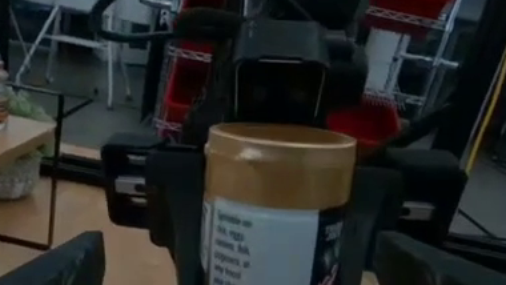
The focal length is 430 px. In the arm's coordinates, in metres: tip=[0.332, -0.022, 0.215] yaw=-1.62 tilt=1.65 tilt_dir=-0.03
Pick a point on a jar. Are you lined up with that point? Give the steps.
Jar: at (266, 261)
Going straight down, the gripper lands: below the picture
Gap right in the picture: about 0.017 m
Gap up in the picture: about 0.046 m
Picture right, in the arm's axes = (cos(yaw), sin(yaw)) = (cos(-1.62), sin(-1.62)) = (-0.049, -0.999)
Picture up, in the arm's axes = (-sin(yaw), cos(yaw)) = (0.999, -0.049)
Move = gap right * picture right + gap up * picture up = 0.017 * (-0.049, -0.999) + 0.046 * (0.999, -0.049) = (0.045, -0.019) m
Goal = tip + move = (0.332, -0.022) + (0.045, -0.019) = (0.377, -0.041) m
Length of the move = sqrt(0.045^2 + (-0.019)^2) = 0.049 m
Lined up (within 0.02 m)? 0.049 >= 0.02, so no
